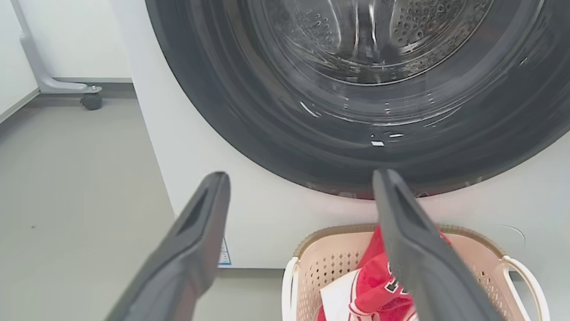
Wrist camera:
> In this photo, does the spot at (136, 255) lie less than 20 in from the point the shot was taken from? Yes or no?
No
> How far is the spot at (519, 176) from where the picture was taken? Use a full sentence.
Seen from the camera, the spot at (519, 176) lies at a depth of 18.4 in.
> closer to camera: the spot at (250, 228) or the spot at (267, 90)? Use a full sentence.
Of the spot at (250, 228) and the spot at (267, 90), the one in front from the camera's view is the spot at (267, 90).
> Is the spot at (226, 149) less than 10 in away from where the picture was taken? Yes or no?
No
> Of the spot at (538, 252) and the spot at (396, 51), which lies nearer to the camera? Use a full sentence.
Weighing the spot at (538, 252) against the spot at (396, 51) for camera distance, the nearer is the spot at (396, 51).
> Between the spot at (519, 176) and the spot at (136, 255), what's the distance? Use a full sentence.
The real-world distance between the spot at (519, 176) and the spot at (136, 255) is approximately 24.1 in.
